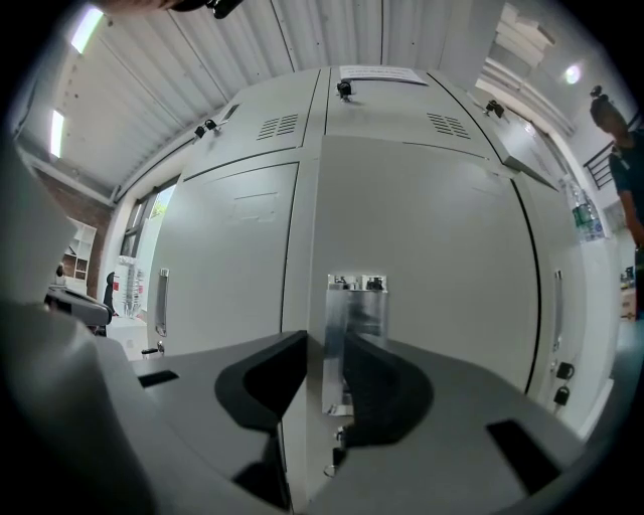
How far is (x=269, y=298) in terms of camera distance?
14.2 cm

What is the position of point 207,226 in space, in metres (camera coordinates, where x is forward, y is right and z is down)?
(0.177, -0.160, -0.042)

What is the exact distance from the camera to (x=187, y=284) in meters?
0.16

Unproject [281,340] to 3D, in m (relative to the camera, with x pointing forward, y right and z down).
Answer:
(0.086, -0.027, 0.052)

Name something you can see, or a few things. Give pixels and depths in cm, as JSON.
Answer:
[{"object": "chrome recessed handle", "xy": [355, 323], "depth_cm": 11.5}]

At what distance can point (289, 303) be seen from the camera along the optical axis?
13.8 cm

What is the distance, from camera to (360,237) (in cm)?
13.3

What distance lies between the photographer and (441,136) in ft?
0.51

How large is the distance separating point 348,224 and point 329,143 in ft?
0.39

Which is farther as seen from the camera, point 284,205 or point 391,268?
point 284,205

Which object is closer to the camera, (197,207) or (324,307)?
(324,307)

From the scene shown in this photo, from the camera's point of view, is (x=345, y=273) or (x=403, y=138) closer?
(x=345, y=273)

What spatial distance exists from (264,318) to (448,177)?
255 millimetres

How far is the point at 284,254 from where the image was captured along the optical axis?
0.15 m

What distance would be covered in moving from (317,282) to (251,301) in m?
0.07

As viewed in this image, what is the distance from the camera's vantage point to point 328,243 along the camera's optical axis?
0.14 meters

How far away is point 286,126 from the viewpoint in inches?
7.97

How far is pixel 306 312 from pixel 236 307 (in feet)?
0.26
